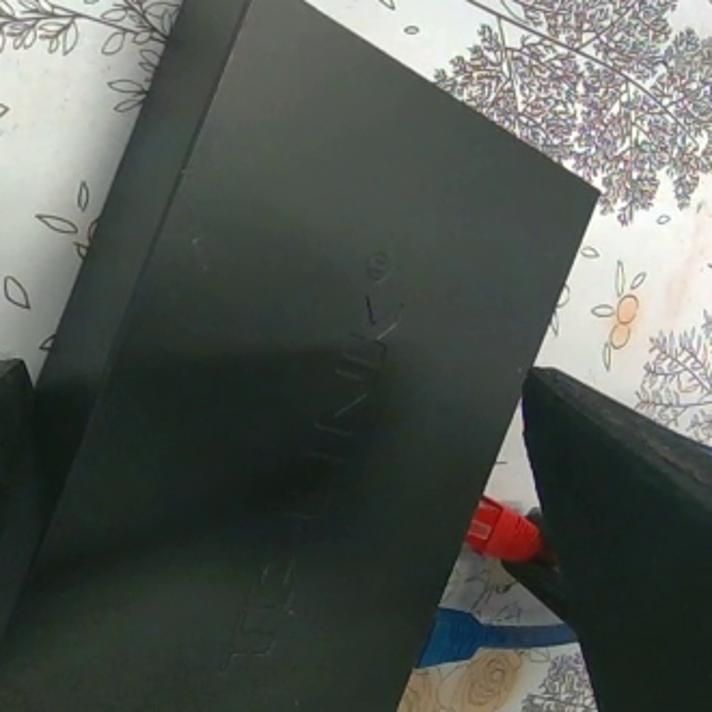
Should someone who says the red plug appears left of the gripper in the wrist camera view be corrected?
yes
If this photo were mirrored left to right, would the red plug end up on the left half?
yes
